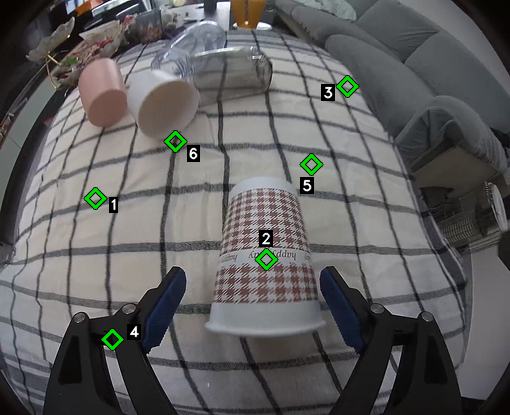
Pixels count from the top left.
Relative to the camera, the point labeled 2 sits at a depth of 97 millimetres.
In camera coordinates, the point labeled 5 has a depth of 191 millimetres.
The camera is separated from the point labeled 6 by 188 millimetres.
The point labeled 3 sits 251 millimetres from the camera.
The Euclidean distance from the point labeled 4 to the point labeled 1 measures 171 millimetres.
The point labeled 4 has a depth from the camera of 53 millimetres.
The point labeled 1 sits 161 millimetres from the camera.
